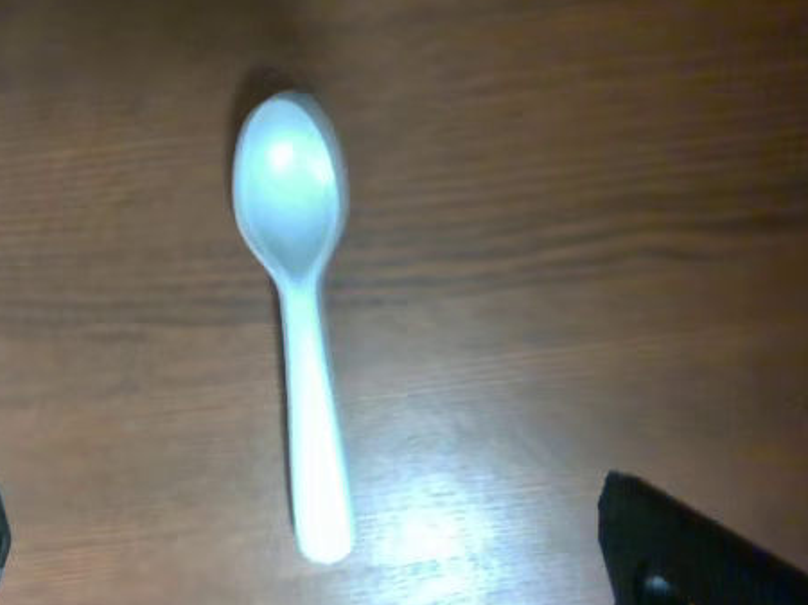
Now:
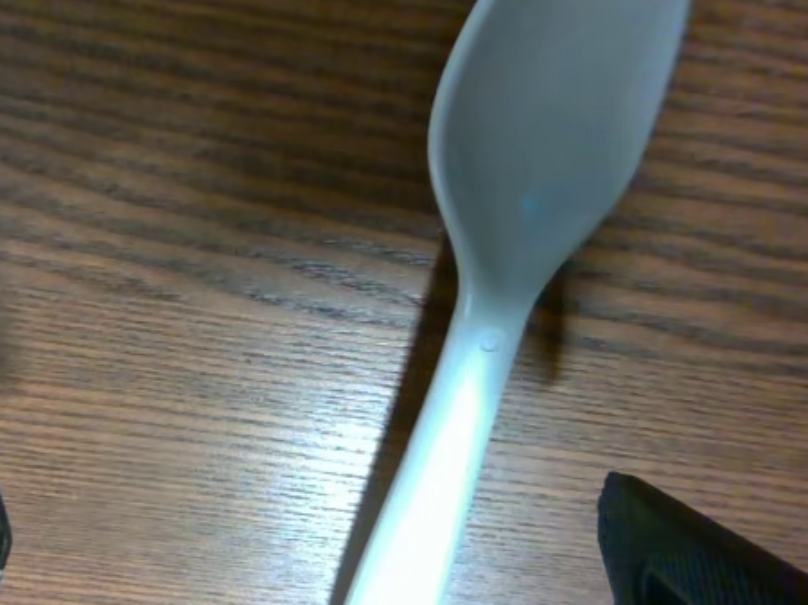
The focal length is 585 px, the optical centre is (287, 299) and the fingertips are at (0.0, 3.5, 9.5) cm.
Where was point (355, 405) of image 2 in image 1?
[261, 368]
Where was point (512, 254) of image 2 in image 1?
[298, 264]
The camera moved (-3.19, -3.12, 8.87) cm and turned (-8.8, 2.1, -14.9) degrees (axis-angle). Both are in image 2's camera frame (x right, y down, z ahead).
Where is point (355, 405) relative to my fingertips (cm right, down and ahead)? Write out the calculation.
Match in image 1: (261, 368)
Lens distortion: small
Without the rotation = (261, 368) rotated by (8.8, -2.1, 14.9) degrees = (235, 267)
Parallax in y = 267 − 405 = -138 px
Pixels from centre = 267 − 299 = -32 px
Depth = (focal length × move down − pixels from centre × move ahead) / parallax = (585 × (-3.12) − (-32) × 8.87) / (-138) = (-1825.2 − (-283.84)) / (-138) = -1541.36 / (-138) = 11.2 cm
Right of the camera = (x − centre x) × depth / focal length = (355 − 287) × 11.2 / 585 = 1.3 cm
Down from the camera = (y − centre y) × depth / focal length = (405 − 299) × 11.2 / 585 = 2.0 cm
Offset = (right, down, depth) − fingertips = (1.3, 2.0, 11.2) − (0.0, 3.5, 9.5) = (1.3, -1.5, 1.7) cm
Between the fingers? no
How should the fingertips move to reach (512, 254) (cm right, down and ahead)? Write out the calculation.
Match in image 1: (298, 264)
Lens distortion: small
Without the rotation = (298, 264) rotated by (8.8, -2.1, 14.9) degrees = (297, 175)
Parallax in x = 297 − 512 = -215 px
Pixels from centre = 297 − 287 = 10 px
Depth = (focal length × move right − pixels from centre × move ahead) / parallax = (585 × (-3.19) − 10 × 8.87) / (-215) = (-1866.15 − 88.7) / (-215) = -1954.85 / (-215) = 9.1 cm
Right of the camera = (x − centre x) × depth / focal length = (512 − 287) × 9.1 / 585 = 3.5 cm
Down from the camera = (y − centre y) × depth / focal length = (254 − 299) × 9.1 / 585 = -0.7 cm
Offset = (right, down, depth) − fingertips = (3.5, -0.7, 9.1) − (0.0, 3.5, 9.5) = (3.5, -4.2, -0.4) cm
Between the fingers? no
